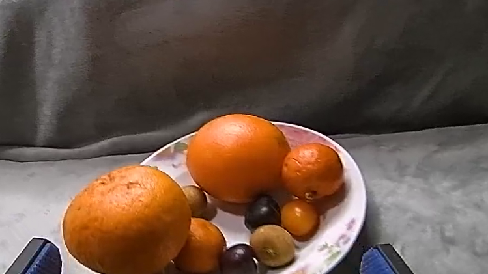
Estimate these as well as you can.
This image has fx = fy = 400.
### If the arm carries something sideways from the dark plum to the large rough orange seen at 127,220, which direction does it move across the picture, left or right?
left

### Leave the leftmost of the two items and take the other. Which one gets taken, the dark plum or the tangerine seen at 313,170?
the tangerine

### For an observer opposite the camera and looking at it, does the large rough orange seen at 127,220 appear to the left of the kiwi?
no

